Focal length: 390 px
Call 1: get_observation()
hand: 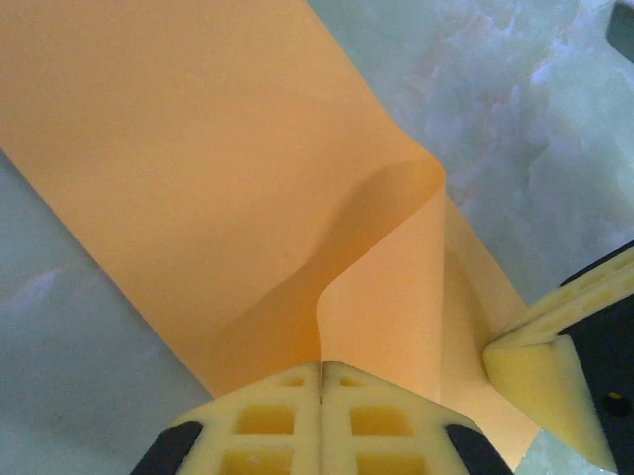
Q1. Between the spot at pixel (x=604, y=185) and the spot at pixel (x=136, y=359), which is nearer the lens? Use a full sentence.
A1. Of the spot at pixel (x=136, y=359) and the spot at pixel (x=604, y=185), nearest the camera position is the spot at pixel (x=136, y=359).

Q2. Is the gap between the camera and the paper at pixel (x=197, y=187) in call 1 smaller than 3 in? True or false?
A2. false

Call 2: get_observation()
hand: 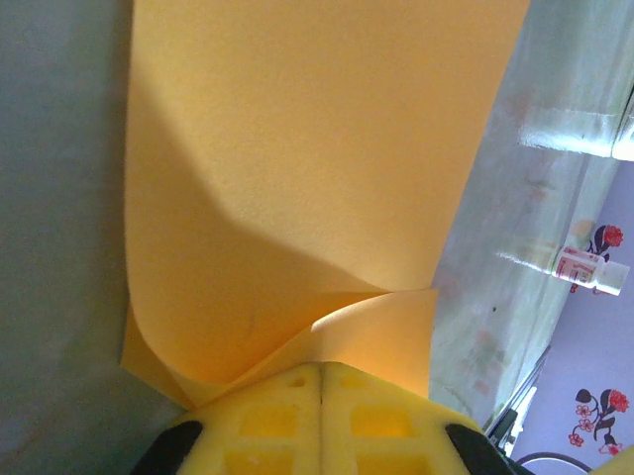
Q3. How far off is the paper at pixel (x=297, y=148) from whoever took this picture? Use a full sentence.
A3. From the lens, the paper at pixel (x=297, y=148) is about 2.7 in away.

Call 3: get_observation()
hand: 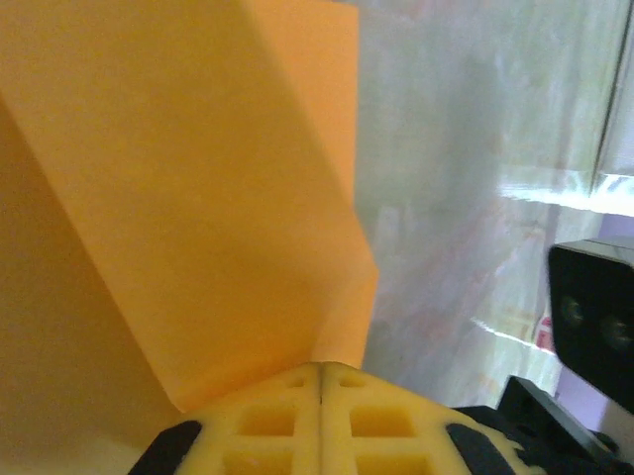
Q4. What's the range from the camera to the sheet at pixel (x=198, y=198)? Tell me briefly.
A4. The sheet at pixel (x=198, y=198) sits 2.6 in from the camera.

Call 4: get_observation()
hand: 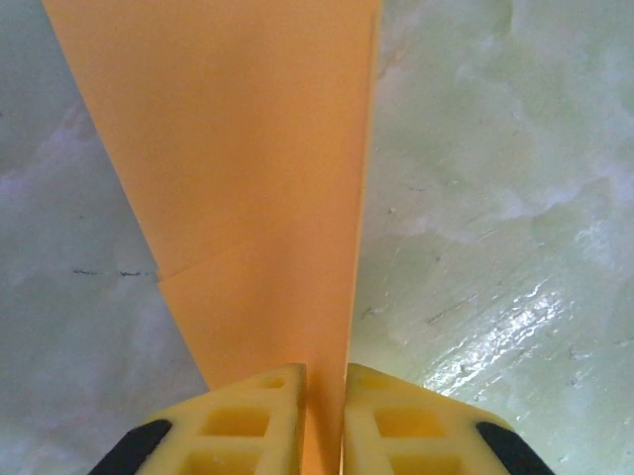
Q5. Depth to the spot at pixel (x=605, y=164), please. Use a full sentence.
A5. The spot at pixel (x=605, y=164) lies at roughly 4.0 in from the camera.

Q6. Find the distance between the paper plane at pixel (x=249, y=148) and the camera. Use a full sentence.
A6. The paper plane at pixel (x=249, y=148) has a depth from the camera of 4.0 in.

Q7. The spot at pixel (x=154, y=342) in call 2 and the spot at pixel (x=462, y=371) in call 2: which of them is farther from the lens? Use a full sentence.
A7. From the camera's viewpoint, the farther of the spot at pixel (x=154, y=342) in call 2 and the spot at pixel (x=462, y=371) in call 2 is the spot at pixel (x=462, y=371) in call 2.

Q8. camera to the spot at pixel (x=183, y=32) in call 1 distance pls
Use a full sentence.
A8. The camera is separated from the spot at pixel (x=183, y=32) in call 1 by 4.4 in.

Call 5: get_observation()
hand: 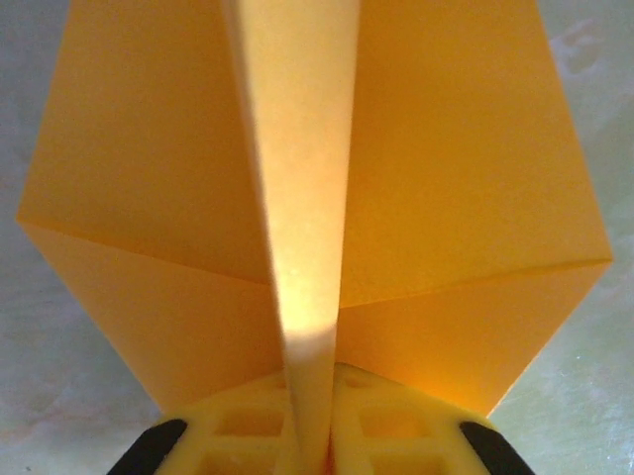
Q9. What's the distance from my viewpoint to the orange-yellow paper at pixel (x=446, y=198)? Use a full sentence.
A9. Seen from the camera, the orange-yellow paper at pixel (x=446, y=198) lies at a depth of 3.1 in.

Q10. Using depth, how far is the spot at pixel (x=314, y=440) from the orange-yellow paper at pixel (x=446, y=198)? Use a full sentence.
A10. The 3D distance between the spot at pixel (x=314, y=440) and the orange-yellow paper at pixel (x=446, y=198) comes to 2.0 in.

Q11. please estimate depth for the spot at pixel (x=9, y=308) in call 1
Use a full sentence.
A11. Along the camera's viewing axis, the spot at pixel (x=9, y=308) in call 1 is 3.4 in out.

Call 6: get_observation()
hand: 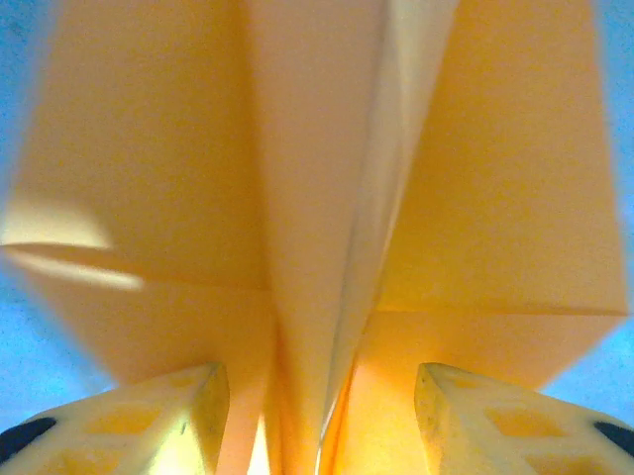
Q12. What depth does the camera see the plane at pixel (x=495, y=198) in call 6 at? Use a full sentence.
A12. The camera sees the plane at pixel (x=495, y=198) in call 6 at a depth of 3.9 in.

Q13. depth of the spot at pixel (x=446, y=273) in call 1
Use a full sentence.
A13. Along the camera's viewing axis, the spot at pixel (x=446, y=273) in call 1 is 5.2 in out.

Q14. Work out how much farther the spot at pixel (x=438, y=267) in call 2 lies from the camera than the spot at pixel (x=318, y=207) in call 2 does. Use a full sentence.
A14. The depth of the spot at pixel (x=438, y=267) in call 2 exceeds that of the spot at pixel (x=318, y=207) in call 2 by 2.3 in.

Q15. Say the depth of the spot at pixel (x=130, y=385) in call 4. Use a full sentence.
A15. The spot at pixel (x=130, y=385) in call 4 sits 4.0 in from the camera.

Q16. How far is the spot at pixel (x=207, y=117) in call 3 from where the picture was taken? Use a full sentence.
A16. The camera sees the spot at pixel (x=207, y=117) in call 3 at a depth of 2.6 in.

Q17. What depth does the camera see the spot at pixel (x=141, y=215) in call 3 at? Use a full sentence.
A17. The camera is separated from the spot at pixel (x=141, y=215) in call 3 by 2.4 in.

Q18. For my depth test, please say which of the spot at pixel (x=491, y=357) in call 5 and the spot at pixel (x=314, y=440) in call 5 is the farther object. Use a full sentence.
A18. Of the spot at pixel (x=491, y=357) in call 5 and the spot at pixel (x=314, y=440) in call 5, the more remote from the camera is the spot at pixel (x=491, y=357) in call 5.

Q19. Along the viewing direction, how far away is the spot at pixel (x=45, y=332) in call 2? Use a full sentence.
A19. The camera is separated from the spot at pixel (x=45, y=332) in call 2 by 1.8 in.

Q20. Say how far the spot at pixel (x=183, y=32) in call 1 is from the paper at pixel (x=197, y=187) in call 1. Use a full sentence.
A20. The 3D distance between the spot at pixel (x=183, y=32) in call 1 and the paper at pixel (x=197, y=187) in call 1 comes to 1.8 in.

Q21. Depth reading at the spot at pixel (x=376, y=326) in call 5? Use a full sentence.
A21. The spot at pixel (x=376, y=326) in call 5 sits 3.1 in from the camera.

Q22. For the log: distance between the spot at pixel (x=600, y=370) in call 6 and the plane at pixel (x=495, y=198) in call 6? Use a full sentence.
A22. Between the spot at pixel (x=600, y=370) in call 6 and the plane at pixel (x=495, y=198) in call 6, the distance is 2.5 in.

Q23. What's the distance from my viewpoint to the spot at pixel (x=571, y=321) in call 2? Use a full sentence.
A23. Looking through the camera, the spot at pixel (x=571, y=321) in call 2 is about 23.6 in away.

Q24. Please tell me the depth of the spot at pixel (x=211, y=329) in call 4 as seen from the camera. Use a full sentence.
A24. The estimated depth of the spot at pixel (x=211, y=329) in call 4 from the camera is 4.0 in.

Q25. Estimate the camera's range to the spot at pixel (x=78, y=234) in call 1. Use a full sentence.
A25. The camera is separated from the spot at pixel (x=78, y=234) in call 1 by 3.7 in.

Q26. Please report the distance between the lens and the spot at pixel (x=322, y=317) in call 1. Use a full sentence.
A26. The camera sees the spot at pixel (x=322, y=317) in call 1 at a depth of 4.4 in.

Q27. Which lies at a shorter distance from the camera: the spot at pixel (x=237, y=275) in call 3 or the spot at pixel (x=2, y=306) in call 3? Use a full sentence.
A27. Of the spot at pixel (x=237, y=275) in call 3 and the spot at pixel (x=2, y=306) in call 3, the shallower in depth is the spot at pixel (x=2, y=306) in call 3.

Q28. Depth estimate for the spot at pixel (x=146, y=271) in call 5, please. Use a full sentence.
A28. Relative to the camera, the spot at pixel (x=146, y=271) in call 5 sits at a depth of 3.0 in.

